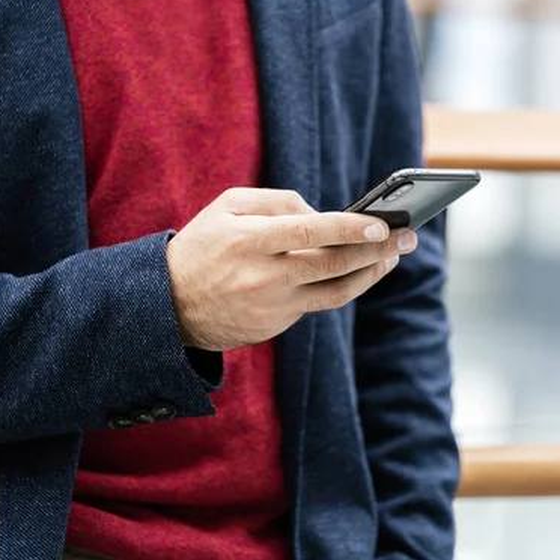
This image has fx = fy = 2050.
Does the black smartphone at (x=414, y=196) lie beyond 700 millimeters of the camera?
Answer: Yes.
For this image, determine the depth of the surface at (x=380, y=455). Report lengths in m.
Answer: ~1.738 meters.
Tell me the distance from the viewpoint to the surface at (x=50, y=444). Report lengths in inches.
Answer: ~60.9 inches.
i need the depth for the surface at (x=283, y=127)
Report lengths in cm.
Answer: ~160.5 centimeters.
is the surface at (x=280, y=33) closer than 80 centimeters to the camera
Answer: No.
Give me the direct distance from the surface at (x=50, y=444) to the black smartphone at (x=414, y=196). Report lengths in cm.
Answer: ~35.6 centimeters.
